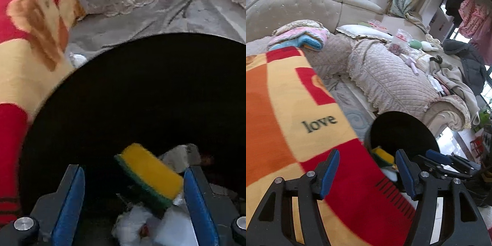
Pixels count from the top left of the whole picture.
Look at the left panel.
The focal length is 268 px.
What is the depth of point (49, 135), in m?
0.205
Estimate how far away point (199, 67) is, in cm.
22.2
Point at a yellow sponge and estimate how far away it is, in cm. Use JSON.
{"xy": [149, 168], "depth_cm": 23.4}
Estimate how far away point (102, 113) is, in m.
0.248
